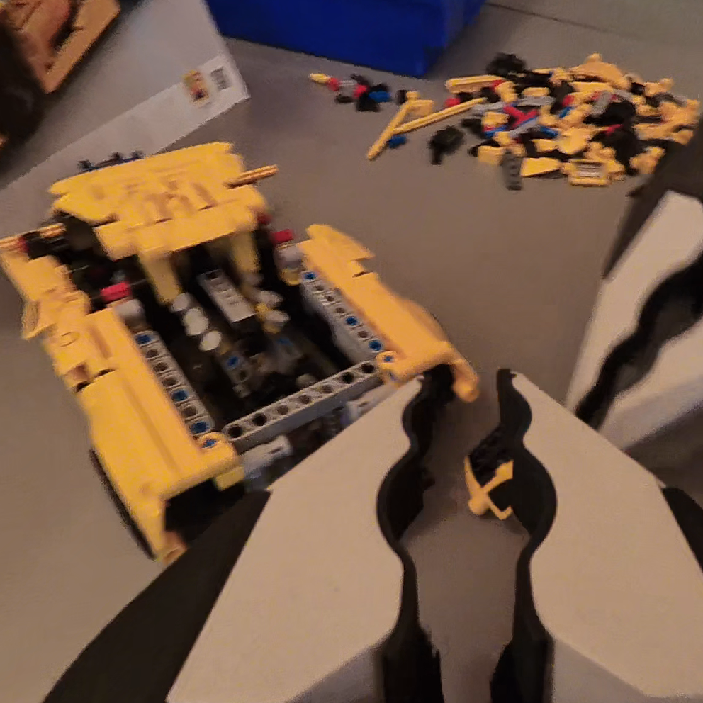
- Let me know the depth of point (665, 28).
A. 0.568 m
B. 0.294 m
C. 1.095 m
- A
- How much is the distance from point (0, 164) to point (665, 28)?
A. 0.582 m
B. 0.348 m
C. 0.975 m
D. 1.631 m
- A
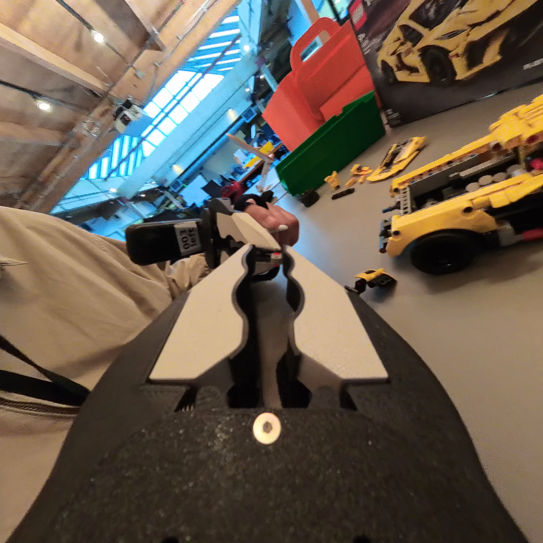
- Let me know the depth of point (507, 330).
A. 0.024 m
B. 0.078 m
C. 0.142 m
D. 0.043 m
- C
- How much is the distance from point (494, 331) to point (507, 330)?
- 0.006 m
